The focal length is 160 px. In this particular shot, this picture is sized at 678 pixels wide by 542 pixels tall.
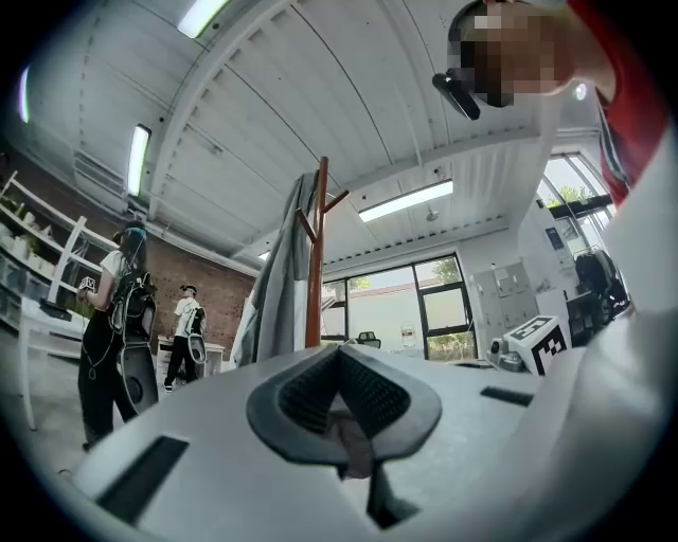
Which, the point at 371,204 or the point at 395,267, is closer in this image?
the point at 371,204

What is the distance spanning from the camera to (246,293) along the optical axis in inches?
147.70

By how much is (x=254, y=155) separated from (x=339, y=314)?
3477 mm

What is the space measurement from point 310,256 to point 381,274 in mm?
3416

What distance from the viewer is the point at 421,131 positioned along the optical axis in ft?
4.037

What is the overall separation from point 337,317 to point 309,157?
10.839ft

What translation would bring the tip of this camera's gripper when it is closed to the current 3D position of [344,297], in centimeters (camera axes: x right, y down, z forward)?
(13.1, 63.8, 374.2)

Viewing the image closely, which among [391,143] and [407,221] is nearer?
[391,143]

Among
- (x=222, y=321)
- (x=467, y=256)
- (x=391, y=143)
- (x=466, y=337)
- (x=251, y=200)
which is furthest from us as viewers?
(x=222, y=321)

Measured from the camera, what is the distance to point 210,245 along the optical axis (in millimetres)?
3012

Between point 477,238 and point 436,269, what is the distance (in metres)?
1.052

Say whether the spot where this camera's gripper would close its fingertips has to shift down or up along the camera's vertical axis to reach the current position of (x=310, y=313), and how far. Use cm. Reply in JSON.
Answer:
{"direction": "down", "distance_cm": 3.9}

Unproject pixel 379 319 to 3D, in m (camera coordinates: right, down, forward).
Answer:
(0.884, 1.078, 3.335)

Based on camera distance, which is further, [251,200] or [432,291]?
[432,291]

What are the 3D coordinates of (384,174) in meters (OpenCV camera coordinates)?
(0.519, -1.110, 1.654)

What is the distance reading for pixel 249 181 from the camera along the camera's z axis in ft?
5.783

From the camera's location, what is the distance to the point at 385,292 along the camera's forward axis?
346.3 cm

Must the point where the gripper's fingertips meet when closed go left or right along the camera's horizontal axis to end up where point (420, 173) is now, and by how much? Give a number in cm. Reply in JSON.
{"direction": "right", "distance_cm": 100.9}

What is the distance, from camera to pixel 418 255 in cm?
312.2

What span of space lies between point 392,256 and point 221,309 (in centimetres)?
404.2

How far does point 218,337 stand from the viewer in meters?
2.913

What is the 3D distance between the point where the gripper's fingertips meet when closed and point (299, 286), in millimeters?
282

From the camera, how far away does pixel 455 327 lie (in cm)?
257.1

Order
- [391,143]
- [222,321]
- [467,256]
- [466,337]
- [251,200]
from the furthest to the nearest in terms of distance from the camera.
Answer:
1. [222,321]
2. [467,256]
3. [466,337]
4. [251,200]
5. [391,143]

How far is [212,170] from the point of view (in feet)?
4.946

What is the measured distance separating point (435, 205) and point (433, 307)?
1.939 m

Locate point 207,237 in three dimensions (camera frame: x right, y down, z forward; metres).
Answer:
(-2.761, -0.674, 2.757)
